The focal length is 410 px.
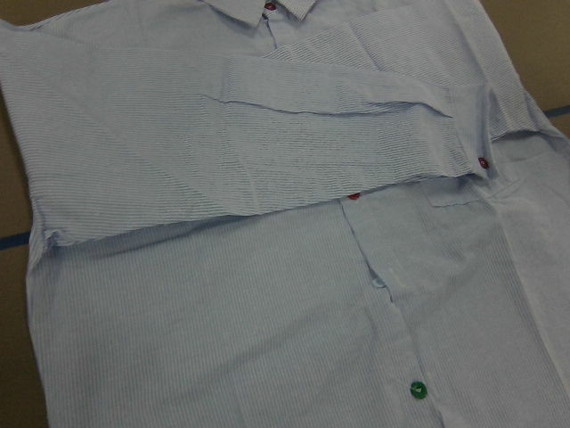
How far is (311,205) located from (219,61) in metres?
0.17

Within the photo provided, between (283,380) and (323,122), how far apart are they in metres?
0.23

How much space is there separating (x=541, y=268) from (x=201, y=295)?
1.006 ft

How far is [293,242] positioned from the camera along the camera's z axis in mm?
345

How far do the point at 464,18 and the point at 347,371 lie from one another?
42.8 centimetres

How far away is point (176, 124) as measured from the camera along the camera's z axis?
371mm

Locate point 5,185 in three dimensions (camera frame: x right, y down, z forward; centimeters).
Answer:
(-22.1, -2.4, 32.6)

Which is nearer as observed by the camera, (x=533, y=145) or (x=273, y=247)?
(x=273, y=247)

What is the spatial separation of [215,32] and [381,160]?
21.2 cm

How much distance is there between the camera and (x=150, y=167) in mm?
347

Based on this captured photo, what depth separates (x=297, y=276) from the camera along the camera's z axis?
1.097ft

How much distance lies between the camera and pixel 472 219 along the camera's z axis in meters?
0.38

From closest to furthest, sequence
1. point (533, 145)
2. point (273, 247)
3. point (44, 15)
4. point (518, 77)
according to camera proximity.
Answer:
point (273, 247), point (44, 15), point (533, 145), point (518, 77)

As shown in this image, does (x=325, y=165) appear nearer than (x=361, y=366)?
No

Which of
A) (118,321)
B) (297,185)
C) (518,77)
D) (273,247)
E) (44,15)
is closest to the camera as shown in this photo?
(118,321)

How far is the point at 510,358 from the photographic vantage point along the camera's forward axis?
0.35 m

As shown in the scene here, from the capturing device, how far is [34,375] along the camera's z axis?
0.933 feet

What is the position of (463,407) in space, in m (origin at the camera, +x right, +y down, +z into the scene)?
(0.139, 0.149, 0.323)

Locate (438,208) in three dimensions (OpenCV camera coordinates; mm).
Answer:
(142, -8, 385)

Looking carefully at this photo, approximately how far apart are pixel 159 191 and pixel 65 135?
93 mm

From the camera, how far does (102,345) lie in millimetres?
293

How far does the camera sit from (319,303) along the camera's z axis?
12.99 inches

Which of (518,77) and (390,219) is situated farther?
(518,77)
